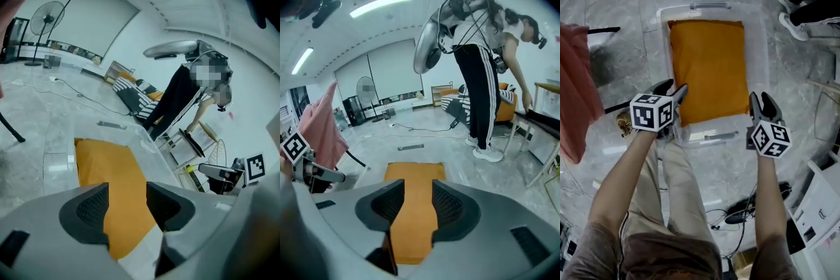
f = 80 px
Input: what's the real distance the point at (109, 104) to the point at (104, 107)
A) 0.37 meters
B) 0.71 meters
C) 0.20 meters
D) 0.10 meters
Output: C
Input: Find the distance between the point at (104, 107) and the camera.
A) 1.01 meters
B) 0.48 meters
Output: A
Input: Depth comparison between the point at (66, 121) and the point at (157, 82): which is farther?
A) the point at (66, 121)
B) the point at (157, 82)
Output: B
Input: closer one? the point at (196, 132) / the point at (160, 82)
A) the point at (160, 82)
B) the point at (196, 132)
Output: B
Input: The point at (109, 104) nearer to the lens than the point at (137, 80)?
A) Yes
B) No
Output: A
